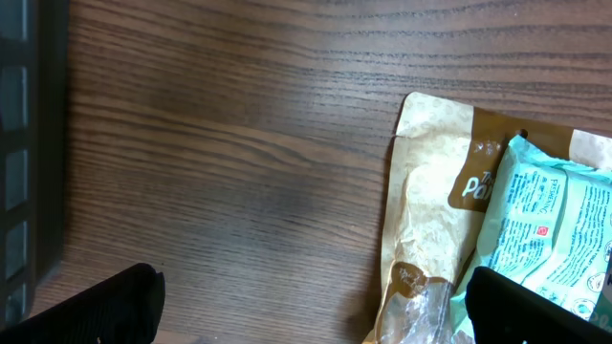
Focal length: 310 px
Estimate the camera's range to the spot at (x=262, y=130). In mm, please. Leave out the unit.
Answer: 189
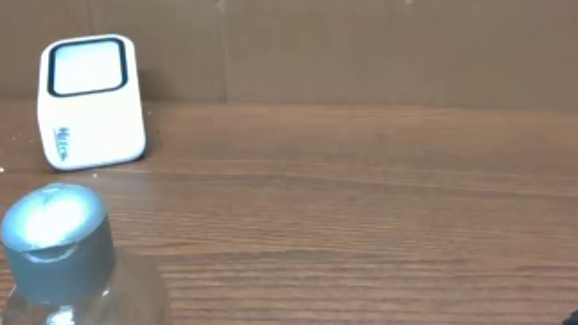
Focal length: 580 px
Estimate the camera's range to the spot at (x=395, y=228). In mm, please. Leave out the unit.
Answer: 434
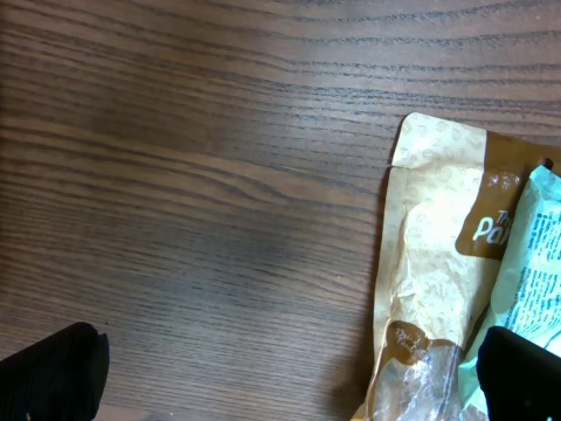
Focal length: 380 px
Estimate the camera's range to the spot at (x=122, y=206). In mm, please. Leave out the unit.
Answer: 193
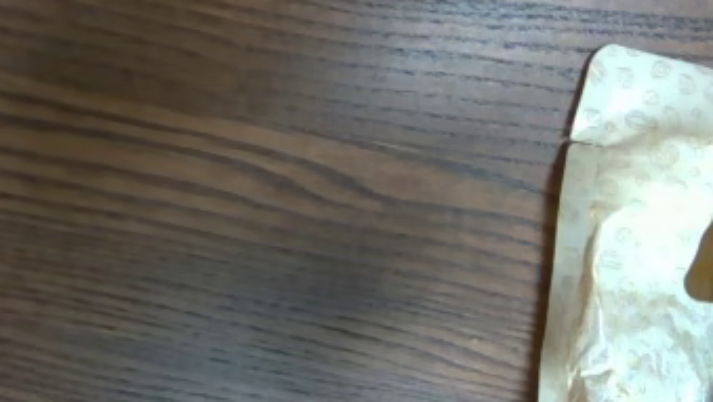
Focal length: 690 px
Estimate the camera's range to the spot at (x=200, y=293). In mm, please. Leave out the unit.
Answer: 201
